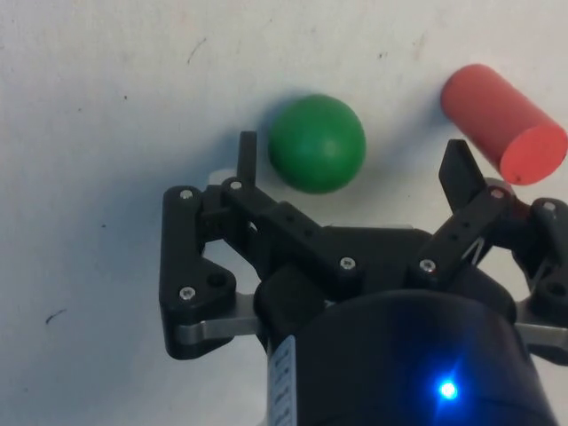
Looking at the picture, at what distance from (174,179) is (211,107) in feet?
0.139

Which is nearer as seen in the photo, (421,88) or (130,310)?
(421,88)

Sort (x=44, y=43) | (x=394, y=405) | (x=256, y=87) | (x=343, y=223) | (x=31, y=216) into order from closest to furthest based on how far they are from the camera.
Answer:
(x=394, y=405)
(x=44, y=43)
(x=256, y=87)
(x=31, y=216)
(x=343, y=223)

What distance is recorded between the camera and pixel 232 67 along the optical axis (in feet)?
0.770

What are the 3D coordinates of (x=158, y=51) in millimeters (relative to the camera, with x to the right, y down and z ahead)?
(-53, -71, 225)

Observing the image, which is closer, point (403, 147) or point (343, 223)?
point (403, 147)

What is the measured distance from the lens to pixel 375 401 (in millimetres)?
100

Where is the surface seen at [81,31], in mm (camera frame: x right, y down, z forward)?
(-81, -76, 215)

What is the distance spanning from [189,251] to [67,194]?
0.130m

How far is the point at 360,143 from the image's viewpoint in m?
0.232

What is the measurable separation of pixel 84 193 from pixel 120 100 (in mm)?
52

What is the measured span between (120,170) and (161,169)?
1.9 centimetres

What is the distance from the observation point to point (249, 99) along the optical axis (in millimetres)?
245

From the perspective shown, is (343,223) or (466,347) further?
(343,223)

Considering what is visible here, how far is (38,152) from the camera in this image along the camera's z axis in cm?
24.4

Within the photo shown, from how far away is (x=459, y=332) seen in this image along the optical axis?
0.113m

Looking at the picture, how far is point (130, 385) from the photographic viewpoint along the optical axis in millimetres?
355

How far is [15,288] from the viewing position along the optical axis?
0.290m

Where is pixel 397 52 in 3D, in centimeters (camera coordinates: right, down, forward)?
(5.0, -7.6, 24.3)

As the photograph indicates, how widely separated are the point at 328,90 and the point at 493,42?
78 mm

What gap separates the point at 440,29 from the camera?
0.788 ft

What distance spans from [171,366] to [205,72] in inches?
7.91

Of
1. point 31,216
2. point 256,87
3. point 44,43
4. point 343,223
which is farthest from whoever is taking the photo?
point 343,223
